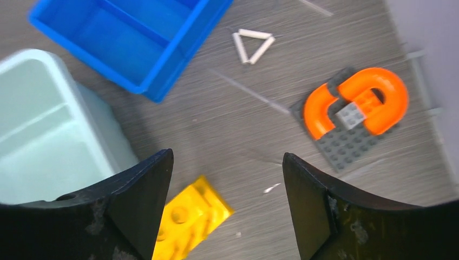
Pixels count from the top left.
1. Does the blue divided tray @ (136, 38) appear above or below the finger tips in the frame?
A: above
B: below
A
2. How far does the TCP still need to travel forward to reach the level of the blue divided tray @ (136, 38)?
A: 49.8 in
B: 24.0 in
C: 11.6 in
C
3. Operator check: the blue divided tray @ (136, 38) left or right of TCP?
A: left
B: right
A
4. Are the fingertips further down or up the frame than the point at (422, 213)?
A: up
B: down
A
